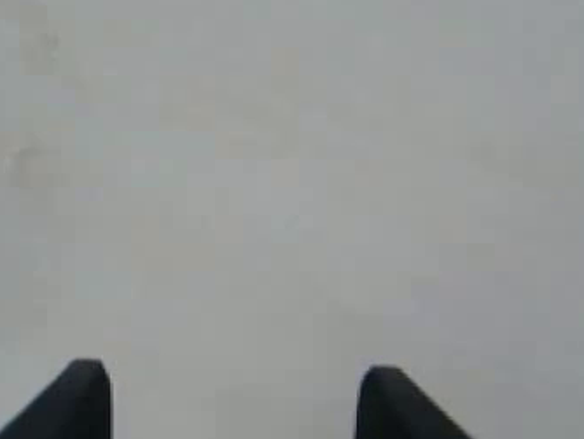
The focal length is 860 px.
Query: depth from camera for the point at (x=422, y=98)
Roughly is fine.
Result: 40 cm.
Query: What's the camera's distance to the point at (x=560, y=348)? Roughly is fine.
Result: 35 cm.
Query: Determine whether the point at (x=81, y=257) or the point at (x=513, y=69) is closer to the camera.
Result: The point at (x=81, y=257).
Query: What's the camera's distance to the point at (x=383, y=296)? Roughly is fine.
Result: 35 cm.
